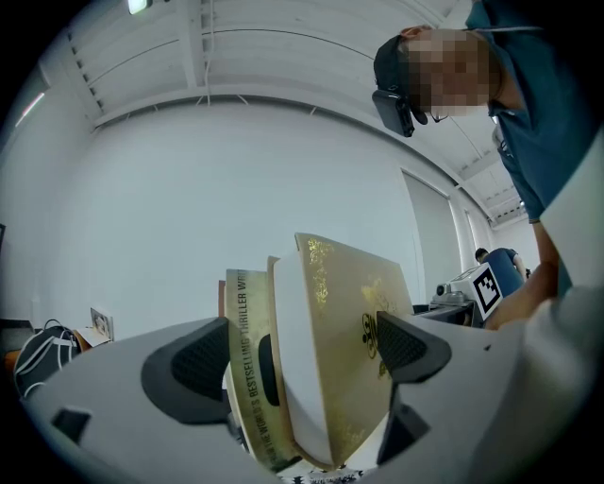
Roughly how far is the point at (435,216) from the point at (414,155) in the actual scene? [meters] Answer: 0.864 meters.
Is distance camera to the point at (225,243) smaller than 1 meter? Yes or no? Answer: Yes.
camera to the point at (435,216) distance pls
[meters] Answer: 1.489 meters.
